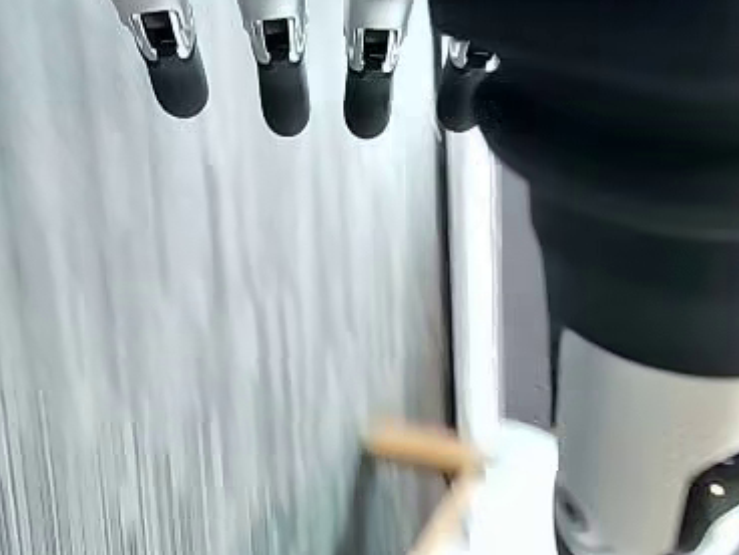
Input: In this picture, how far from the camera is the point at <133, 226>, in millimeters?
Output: ~809 millimeters
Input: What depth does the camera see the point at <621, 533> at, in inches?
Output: ~4.5 inches
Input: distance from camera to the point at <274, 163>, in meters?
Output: ~1.065 meters
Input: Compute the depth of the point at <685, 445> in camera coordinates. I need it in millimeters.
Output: ~94 millimeters
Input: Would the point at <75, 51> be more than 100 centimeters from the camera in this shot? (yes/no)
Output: No
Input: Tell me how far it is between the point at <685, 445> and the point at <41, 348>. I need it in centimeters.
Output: ~74.4 centimeters
